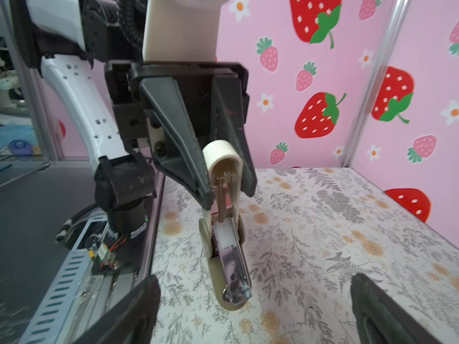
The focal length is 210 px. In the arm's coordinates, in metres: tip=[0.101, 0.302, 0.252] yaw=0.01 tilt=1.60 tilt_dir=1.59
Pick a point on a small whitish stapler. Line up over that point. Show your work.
Small whitish stapler: at (228, 244)
Where the gripper would land: below the image
Gap right in the image ~ -0.014 m
Gap up in the image ~ 0.045 m
Image right, in the arm's axes = (cos(yaw), sin(yaw)) = (cos(0.01), sin(0.01)) = (1.000, 0.010)
Image up, in the arm's axes = (-sin(yaw), cos(yaw)) = (-0.010, 1.000)
Move = gap right * image right + gap up * image up = -0.014 * (1.000, 0.010) + 0.045 * (-0.010, 1.000) = (-0.014, 0.045) m
Goal = tip + move = (0.101, 0.302) + (-0.014, 0.045) = (0.087, 0.347) m
Distance to move = sqrt((-0.014)**2 + 0.045**2) = 0.047 m
Lined up before moving (within 0.02 m)? 0.047 >= 0.02, so no
